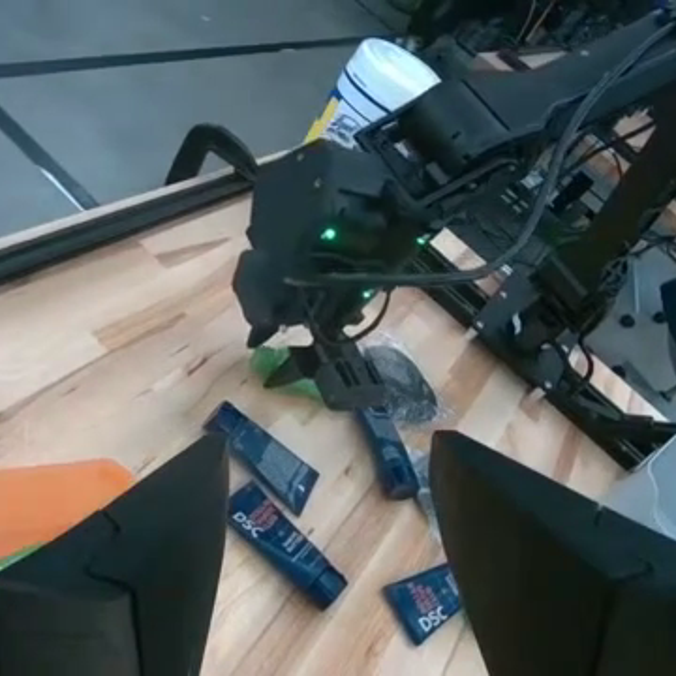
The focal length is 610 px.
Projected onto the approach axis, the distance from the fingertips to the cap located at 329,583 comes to 24 centimetres.
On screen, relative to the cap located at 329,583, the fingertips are higher.
